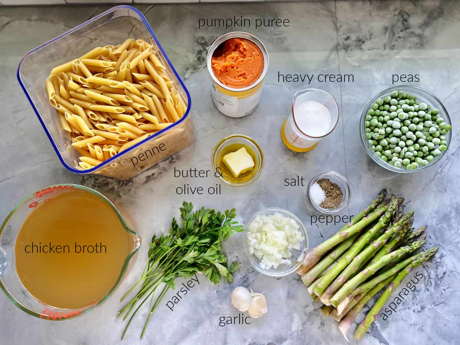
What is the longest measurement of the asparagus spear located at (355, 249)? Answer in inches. 7.1 in
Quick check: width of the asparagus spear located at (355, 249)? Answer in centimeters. 1.2 cm
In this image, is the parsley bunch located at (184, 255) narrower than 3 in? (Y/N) N
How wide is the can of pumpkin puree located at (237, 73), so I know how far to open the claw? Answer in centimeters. 7.5 cm
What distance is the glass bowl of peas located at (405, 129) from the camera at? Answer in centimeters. 72.7 cm
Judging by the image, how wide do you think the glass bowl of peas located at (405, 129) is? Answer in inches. 4.9 in
